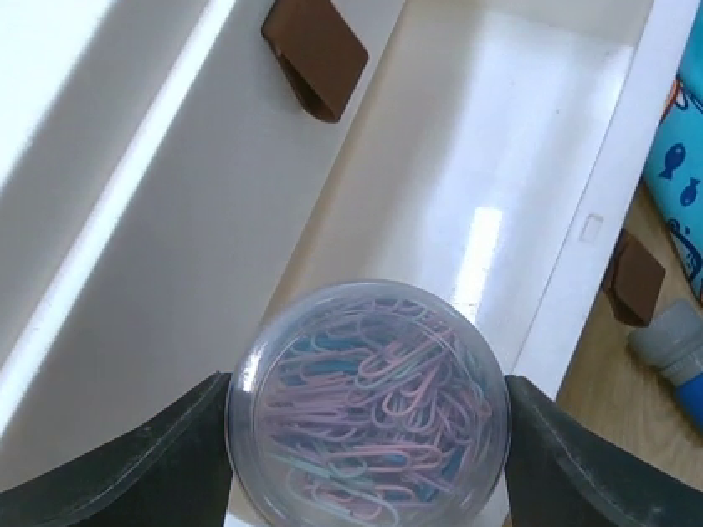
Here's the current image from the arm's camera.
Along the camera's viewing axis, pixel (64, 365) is 12.8 cm out.
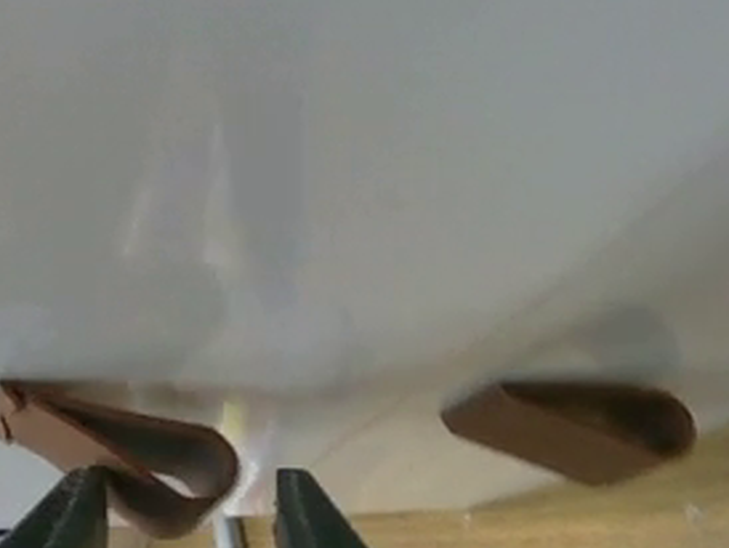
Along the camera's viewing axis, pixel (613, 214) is 11.4 cm out.
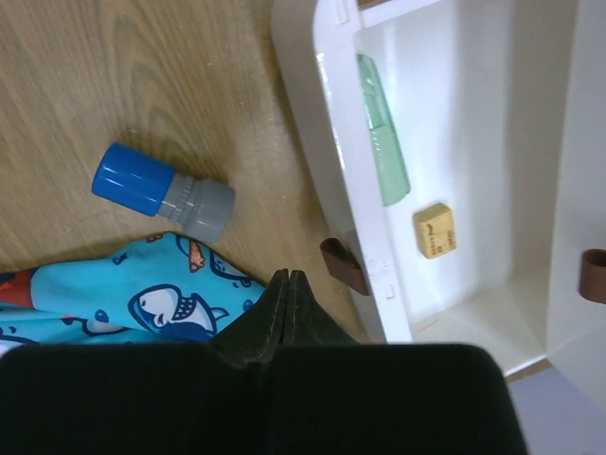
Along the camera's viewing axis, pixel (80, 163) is 18.6 cm out.
